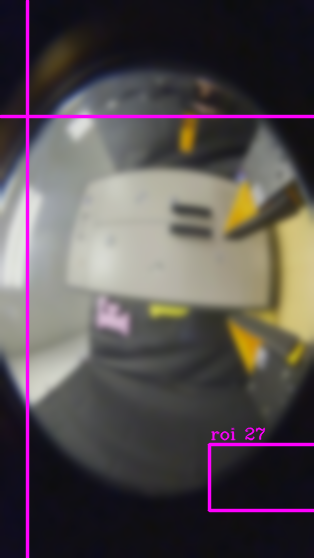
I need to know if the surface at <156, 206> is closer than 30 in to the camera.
yes
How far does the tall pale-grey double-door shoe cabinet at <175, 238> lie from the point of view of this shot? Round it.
17 in
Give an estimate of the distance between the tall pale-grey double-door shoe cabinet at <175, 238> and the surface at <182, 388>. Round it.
36 in
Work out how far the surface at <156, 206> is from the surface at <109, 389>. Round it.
43 in
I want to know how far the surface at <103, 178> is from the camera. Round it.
20 in
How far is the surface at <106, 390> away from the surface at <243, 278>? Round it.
43 in
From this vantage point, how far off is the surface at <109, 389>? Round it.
27 in
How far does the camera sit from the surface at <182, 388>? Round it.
28 in
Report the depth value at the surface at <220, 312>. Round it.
34 in
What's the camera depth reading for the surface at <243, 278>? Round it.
16 in
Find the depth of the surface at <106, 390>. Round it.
26 in
